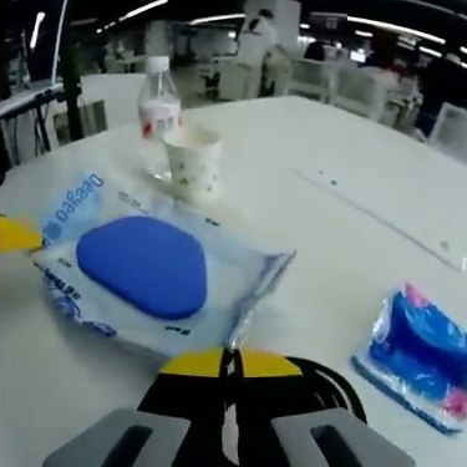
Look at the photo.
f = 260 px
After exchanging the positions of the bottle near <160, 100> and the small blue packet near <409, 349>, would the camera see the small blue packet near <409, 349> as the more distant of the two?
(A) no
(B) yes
(B)
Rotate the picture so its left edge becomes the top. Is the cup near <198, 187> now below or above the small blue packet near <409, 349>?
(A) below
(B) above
(B)
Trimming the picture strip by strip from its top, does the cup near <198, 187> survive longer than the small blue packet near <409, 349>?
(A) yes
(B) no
(B)
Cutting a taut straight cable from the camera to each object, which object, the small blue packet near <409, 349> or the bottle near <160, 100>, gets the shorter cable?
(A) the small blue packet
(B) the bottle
(A)
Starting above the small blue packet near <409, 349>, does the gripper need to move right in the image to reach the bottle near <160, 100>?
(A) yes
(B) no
(B)
